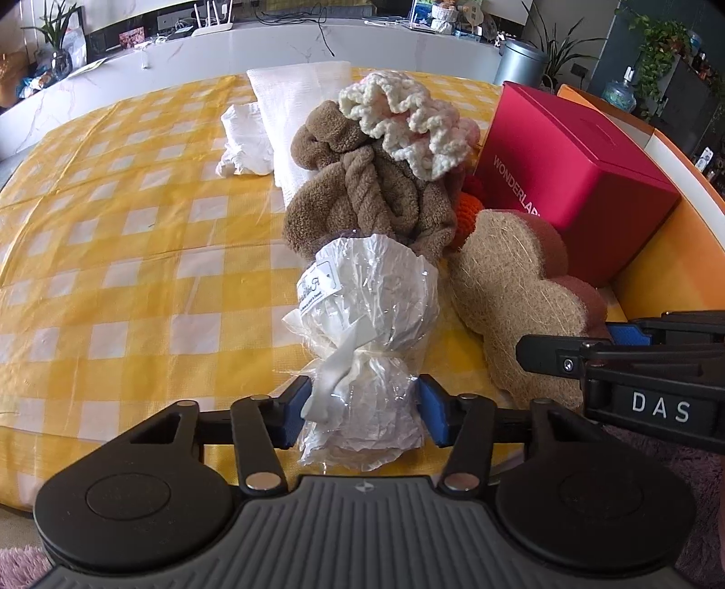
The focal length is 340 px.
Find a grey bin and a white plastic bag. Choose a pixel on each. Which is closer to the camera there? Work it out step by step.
Grey bin: pixel (522, 64), depth ~ 126.7 cm
White plastic bag: pixel (368, 295), depth ~ 14.2 cm
Compare the depths: 14.2 < 126.7
Answer: white plastic bag
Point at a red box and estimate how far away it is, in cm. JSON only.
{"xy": [555, 160], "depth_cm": 16.7}
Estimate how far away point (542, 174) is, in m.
0.180
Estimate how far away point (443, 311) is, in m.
0.213
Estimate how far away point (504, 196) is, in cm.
22.6
